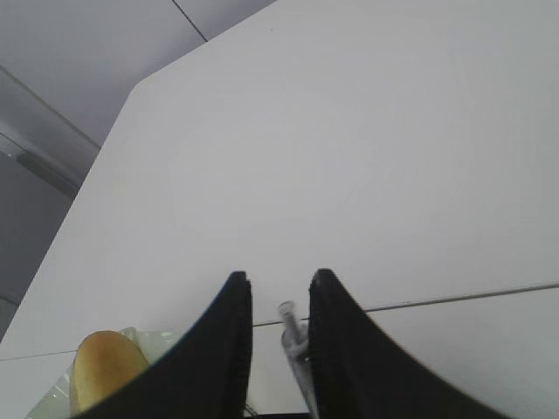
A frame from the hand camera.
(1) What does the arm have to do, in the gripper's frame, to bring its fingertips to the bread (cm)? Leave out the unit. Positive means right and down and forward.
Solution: (-12.4, 17.7, 14.7)
